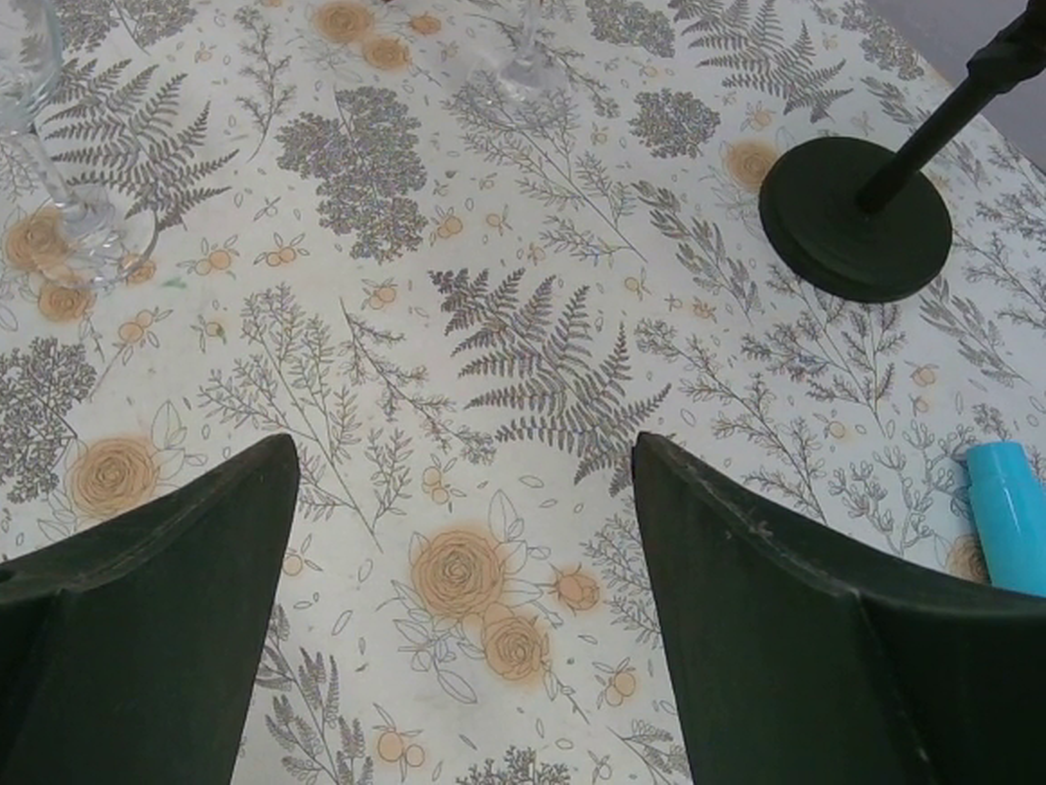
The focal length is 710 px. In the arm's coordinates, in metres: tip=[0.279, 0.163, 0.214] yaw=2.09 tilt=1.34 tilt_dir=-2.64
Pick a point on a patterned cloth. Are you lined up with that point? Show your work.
Patterned cloth: at (407, 276)
Spot straight below the gripper: (430, 595)
Offset right in the picture ~ -0.018 m
Offset up in the picture ~ 0.169 m
Picture right, in the arm's axes = (cos(yaw), sin(yaw)) = (cos(2.09), sin(2.09)) = (-0.496, 0.868)
Picture up, in the arm's axes = (-sin(yaw), cos(yaw)) = (-0.868, -0.496)
Move = offset right * picture right + offset up * picture up = -0.018 * (-0.496, 0.868) + 0.169 * (-0.868, -0.496) = (-0.138, -0.099) m
Goal = tip + move = (0.279, 0.163) + (-0.138, -0.099) = (0.141, 0.064) m
Distance to move = sqrt((-0.138)**2 + (-0.099)**2) = 0.170 m
Lined up (within 0.02 m)? 0.170 >= 0.02, so no
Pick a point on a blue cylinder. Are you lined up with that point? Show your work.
Blue cylinder: at (1007, 501)
Spot straight below the gripper: (430, 595)
Offset right in the picture ~ 0.279 m
Offset up in the picture ~ 0.043 m
Picture right, in the arm's axes = (cos(yaw), sin(yaw)) = (cos(2.09), sin(2.09)) = (-0.496, 0.868)
Picture up, in the arm's axes = (-sin(yaw), cos(yaw)) = (-0.868, -0.496)
Move = offset right * picture right + offset up * picture up = 0.279 * (-0.496, 0.868) + 0.043 * (-0.868, -0.496) = (-0.176, 0.221) m
Goal = tip + move = (0.279, 0.163) + (-0.176, 0.221) = (0.103, 0.384) m
Distance to move = sqrt((-0.176)**2 + 0.221**2) = 0.283 m
Lined up (within 0.02 m)? 0.283 >= 0.02, so no
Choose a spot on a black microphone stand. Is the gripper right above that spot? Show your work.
Black microphone stand: at (852, 213)
Spot straight below the gripper: (430, 595)
Offset right in the picture ~ 0.243 m
Offset up in the picture ~ 0.217 m
Picture right, in the arm's axes = (cos(yaw), sin(yaw)) = (cos(2.09), sin(2.09)) = (-0.496, 0.868)
Picture up, in the arm's axes = (-sin(yaw), cos(yaw)) = (-0.868, -0.496)
Move = offset right * picture right + offset up * picture up = 0.243 * (-0.496, 0.868) + 0.217 * (-0.868, -0.496) = (-0.309, 0.103) m
Goal = tip + move = (0.279, 0.163) + (-0.309, 0.103) = (-0.030, 0.266) m
Distance to move = sqrt((-0.309)**2 + 0.103**2) = 0.326 m
Lined up (within 0.02 m)? 0.326 >= 0.02, so no
